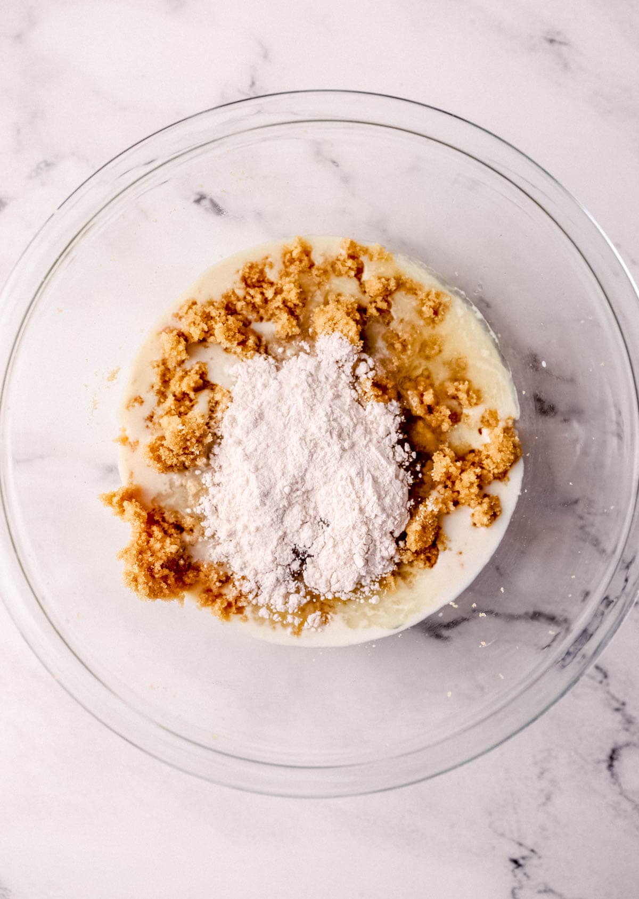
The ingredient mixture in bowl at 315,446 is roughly 14.1cm across.
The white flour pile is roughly 6.7cm across.
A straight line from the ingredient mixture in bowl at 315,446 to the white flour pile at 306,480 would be 1.2cm long.
